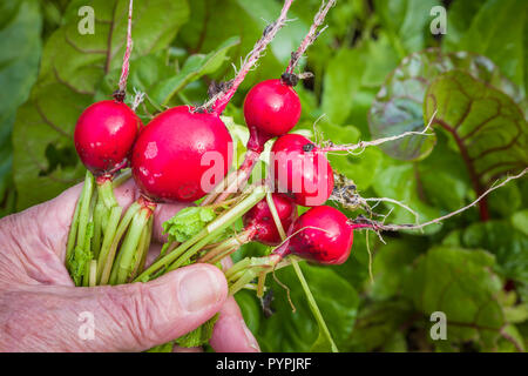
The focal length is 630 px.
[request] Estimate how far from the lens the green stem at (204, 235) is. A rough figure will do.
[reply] 9 inches
